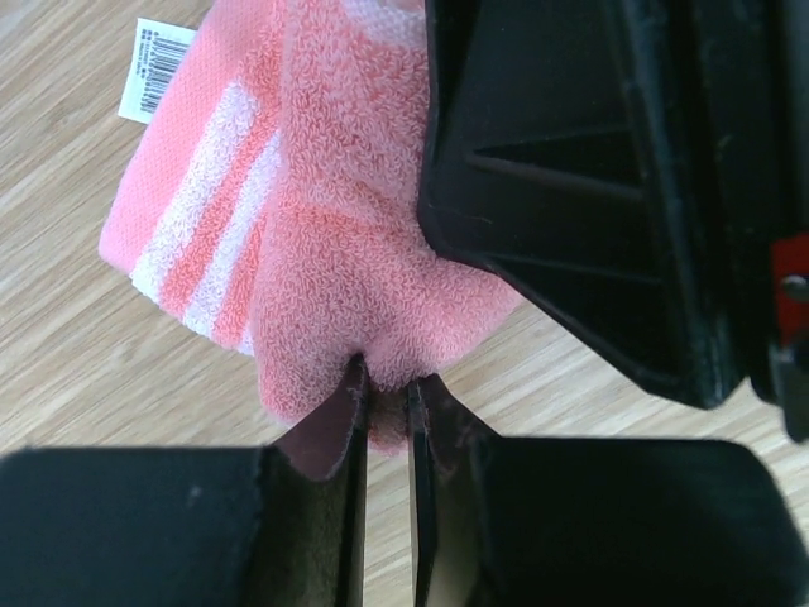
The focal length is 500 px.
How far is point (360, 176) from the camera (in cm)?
11.4
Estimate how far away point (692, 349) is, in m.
0.061
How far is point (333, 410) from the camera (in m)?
0.099
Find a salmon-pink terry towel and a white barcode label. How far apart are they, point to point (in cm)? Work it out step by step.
Salmon-pink terry towel: at (262, 220), depth ≈ 13.3 cm
White barcode label: at (161, 43), depth ≈ 15.1 cm
Difference in the image plane ≈ 6.8 cm
Depth difference = 15.1 − 13.3 = 1.8 cm
Total distance = √(difference in the image plane² + depth difference²) = √(6.8² + 1.8²) = 7.0 cm
